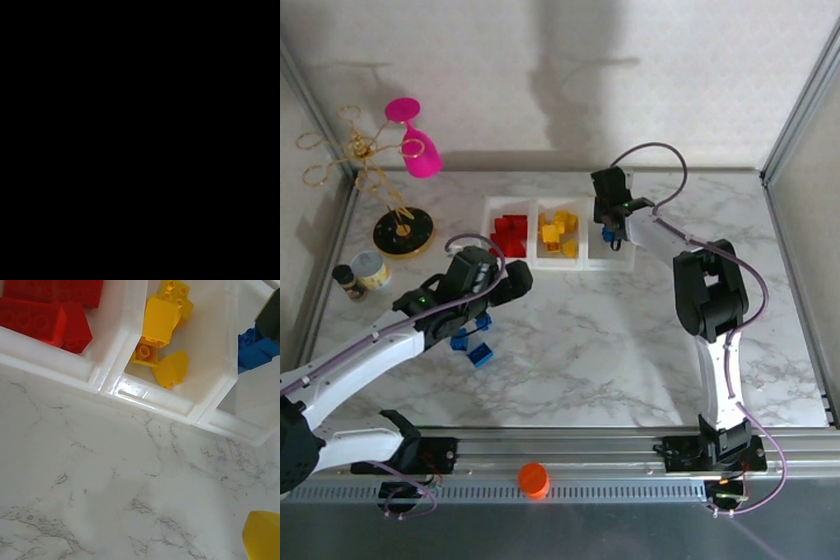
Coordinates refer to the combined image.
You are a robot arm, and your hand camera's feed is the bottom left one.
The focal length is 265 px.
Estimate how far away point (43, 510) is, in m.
0.241
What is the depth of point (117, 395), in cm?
26.0
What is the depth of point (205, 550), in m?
0.319
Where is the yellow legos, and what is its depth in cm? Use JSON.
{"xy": [160, 324], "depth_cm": 26.4}
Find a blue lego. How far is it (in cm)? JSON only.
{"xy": [251, 347], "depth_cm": 33.0}
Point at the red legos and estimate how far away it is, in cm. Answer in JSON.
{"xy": [38, 317], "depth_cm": 22.0}
